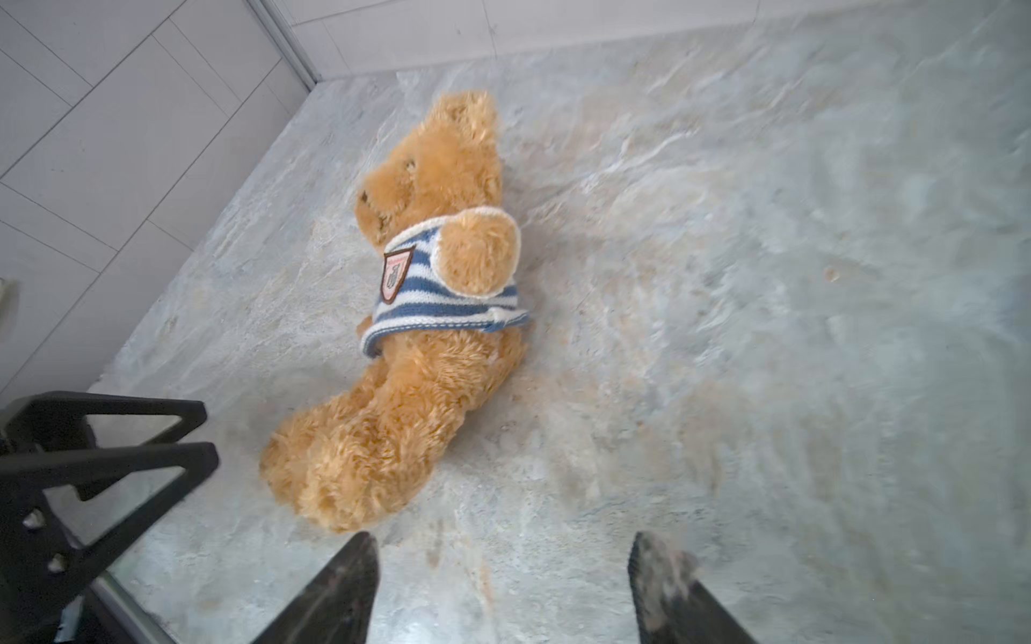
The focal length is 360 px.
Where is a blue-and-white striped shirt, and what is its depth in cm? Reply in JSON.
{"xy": [416, 305], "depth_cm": 22.4}
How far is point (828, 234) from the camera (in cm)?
27.0
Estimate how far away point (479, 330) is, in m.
0.225
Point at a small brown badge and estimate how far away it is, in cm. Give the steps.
Pixel: (395, 260)
Edges: (382, 299), (400, 250)
Span in the image = √((400 - 382)² + (299 - 250)²) = 52 px
Physical span ≈ 3.4 cm
Distance = focal length × physical span / span in the image = 360 × 3.4 / 52 = 23.5 cm
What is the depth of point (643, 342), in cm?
27.9
